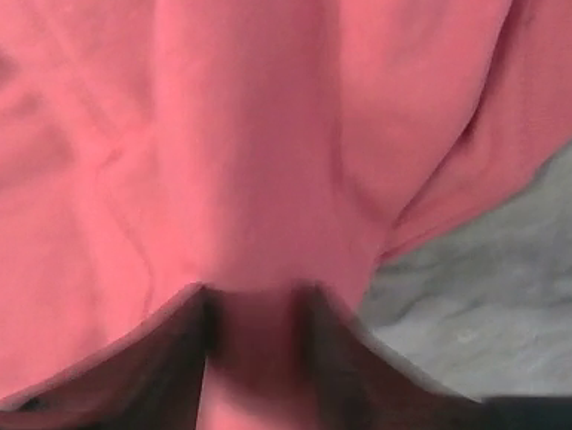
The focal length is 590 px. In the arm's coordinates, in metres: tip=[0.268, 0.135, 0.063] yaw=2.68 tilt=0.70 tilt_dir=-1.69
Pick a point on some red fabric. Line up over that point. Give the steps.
Red fabric: pixel (86, 95)
Where the gripper would land: (258, 300)
Offset right in the picture ≈ -0.060 m
Offset up in the picture ≈ 0.051 m
Picture right, in the arm's axes = (cos(yaw), sin(yaw)) = (cos(2.68), sin(2.68)) = (-0.895, 0.445)
Picture up, in the arm's axes = (-sin(yaw), cos(yaw)) = (-0.445, -0.895)
Move = offset right × picture right + offset up × picture up = -0.060 × (-0.895, 0.445) + 0.051 × (-0.445, -0.895) = (0.031, -0.072) m
New position = tip + move = (0.268, 0.135) + (0.031, -0.072) = (0.299, 0.063) m
Length of the move = √(0.031² + (-0.072)²) = 0.078 m
Lined up before the move (within 0.02 m)? 0.078 ≥ 0.02, so no
